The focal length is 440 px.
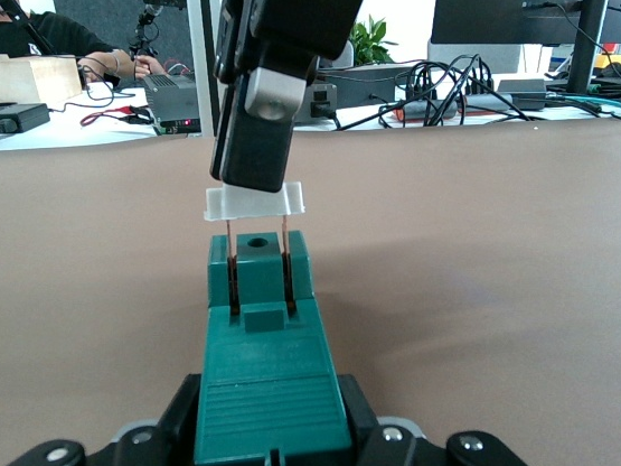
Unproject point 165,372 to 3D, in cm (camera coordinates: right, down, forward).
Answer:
(-6.0, 5.7, 17.6)

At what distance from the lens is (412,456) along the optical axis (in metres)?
0.11

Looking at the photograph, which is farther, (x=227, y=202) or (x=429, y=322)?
(x=429, y=322)

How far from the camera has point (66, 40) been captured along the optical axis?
162.8 cm

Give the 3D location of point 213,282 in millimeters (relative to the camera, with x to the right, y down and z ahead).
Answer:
(-37, 19, 164)

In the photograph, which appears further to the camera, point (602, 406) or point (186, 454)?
point (602, 406)

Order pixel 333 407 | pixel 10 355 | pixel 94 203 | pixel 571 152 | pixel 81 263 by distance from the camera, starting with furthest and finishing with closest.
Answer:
pixel 571 152, pixel 94 203, pixel 81 263, pixel 10 355, pixel 333 407

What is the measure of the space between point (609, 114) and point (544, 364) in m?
0.67

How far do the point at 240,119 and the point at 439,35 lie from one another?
78.2cm

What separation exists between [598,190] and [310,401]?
0.35m

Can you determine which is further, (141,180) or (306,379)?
(141,180)

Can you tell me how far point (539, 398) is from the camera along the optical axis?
6.44 inches

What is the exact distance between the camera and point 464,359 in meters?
0.18

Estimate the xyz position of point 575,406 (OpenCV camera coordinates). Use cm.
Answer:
(9.7, 6.3, 16.0)

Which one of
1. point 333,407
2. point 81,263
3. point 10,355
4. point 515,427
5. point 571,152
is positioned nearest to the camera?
point 333,407

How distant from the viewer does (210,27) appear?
47.7 centimetres

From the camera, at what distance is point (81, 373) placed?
6.92 inches

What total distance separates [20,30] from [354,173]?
5.514 feet

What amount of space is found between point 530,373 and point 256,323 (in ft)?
0.37

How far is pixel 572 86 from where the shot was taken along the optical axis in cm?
80.5

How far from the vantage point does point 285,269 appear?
0.566ft

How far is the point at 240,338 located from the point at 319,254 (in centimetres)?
12.7

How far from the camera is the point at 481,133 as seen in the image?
565 millimetres
